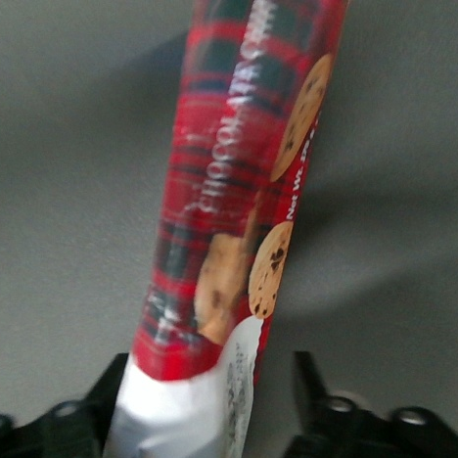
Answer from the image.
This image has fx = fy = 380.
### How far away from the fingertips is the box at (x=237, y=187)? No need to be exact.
0.10 m

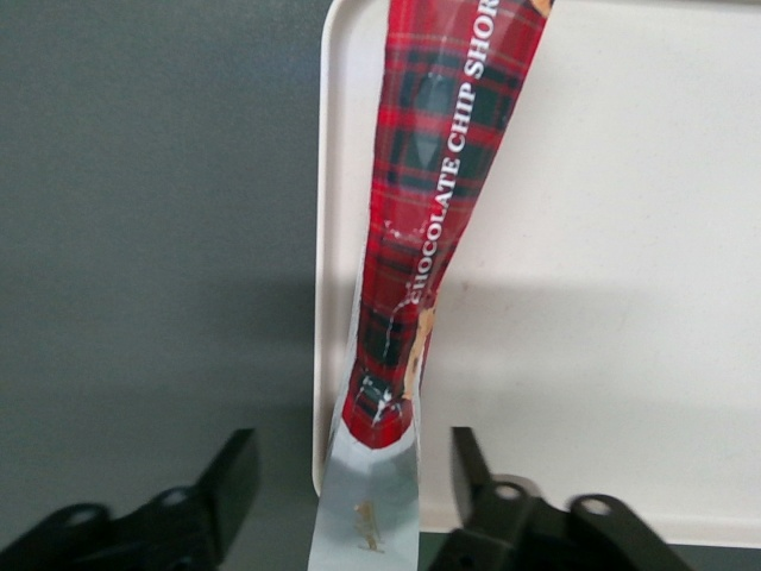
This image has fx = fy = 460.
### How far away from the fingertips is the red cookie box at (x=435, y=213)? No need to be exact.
0.09 m

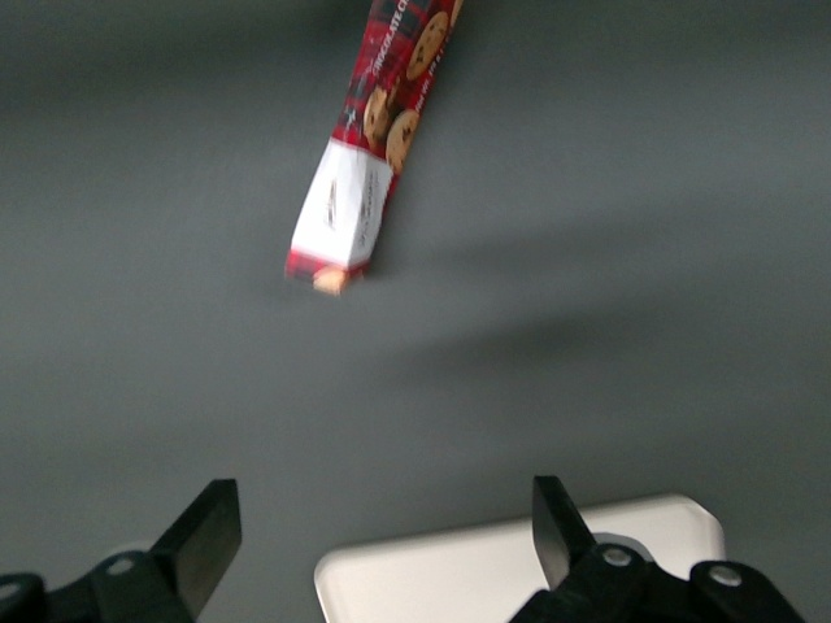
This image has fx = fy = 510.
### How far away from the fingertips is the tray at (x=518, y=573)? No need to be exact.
0.35 m

